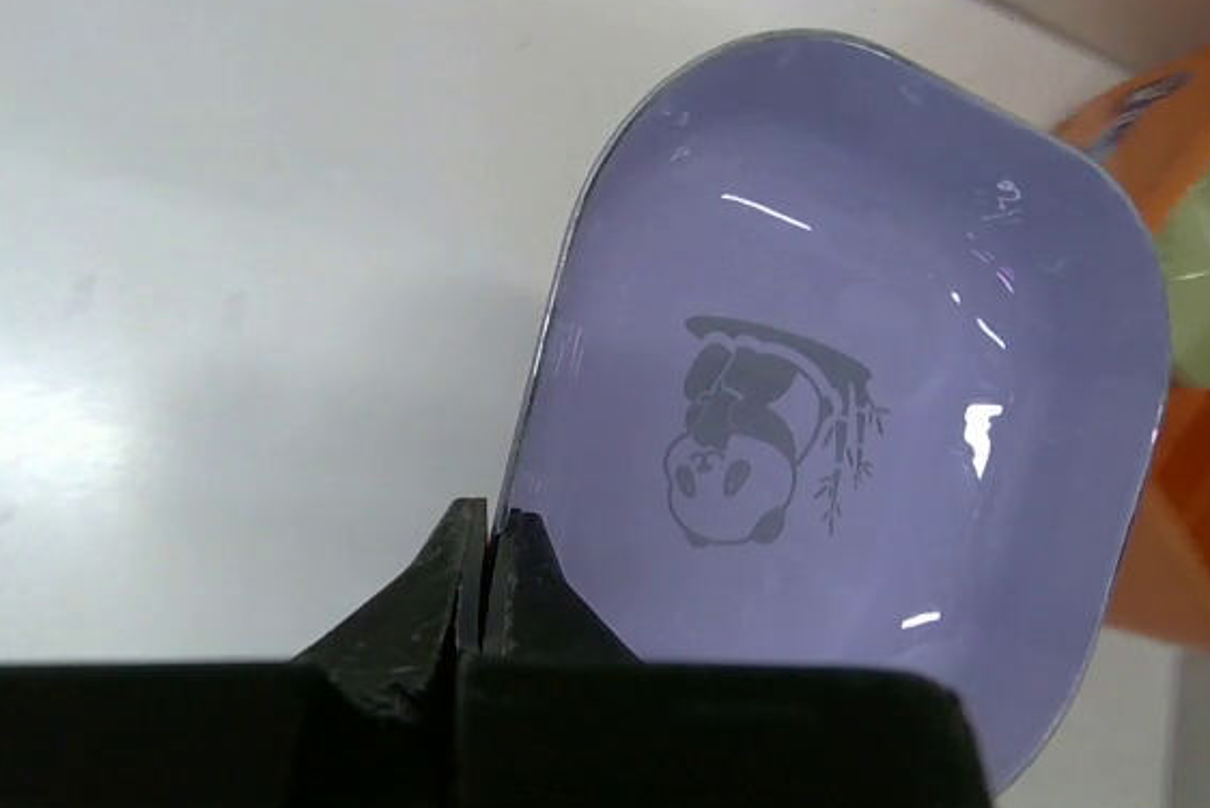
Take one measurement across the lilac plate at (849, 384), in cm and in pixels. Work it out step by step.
Real span ≈ 14.0 cm
Opposite edges: (557, 276), (1138, 494)
Span in the image = √((1138 − 557)² + (494 − 276)²) = 621 px
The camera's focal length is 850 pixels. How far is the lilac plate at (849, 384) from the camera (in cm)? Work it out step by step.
Depth = focal length × real span ÷ span in the image = 850 × 14.0 ÷ 621 = 19.2 cm
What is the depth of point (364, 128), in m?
0.41
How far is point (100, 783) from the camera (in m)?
0.03
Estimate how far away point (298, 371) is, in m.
0.40
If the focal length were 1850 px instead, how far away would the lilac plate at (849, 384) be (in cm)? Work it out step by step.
Depth = focal length × real span ÷ span in the image = 1850 × 14.0 ÷ 621 = 41.7 cm
